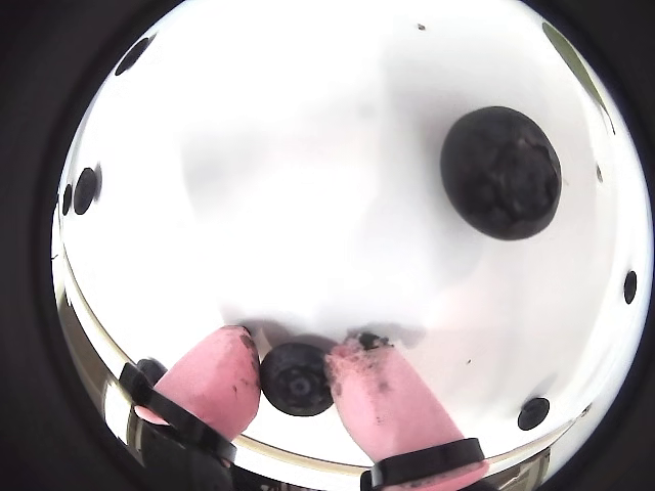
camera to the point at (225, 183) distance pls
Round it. about 5 inches
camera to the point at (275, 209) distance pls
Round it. about 5 inches
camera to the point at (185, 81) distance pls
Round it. about 5 inches
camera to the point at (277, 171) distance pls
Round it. about 5 inches
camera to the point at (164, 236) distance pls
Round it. about 5 inches
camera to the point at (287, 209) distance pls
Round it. about 5 inches
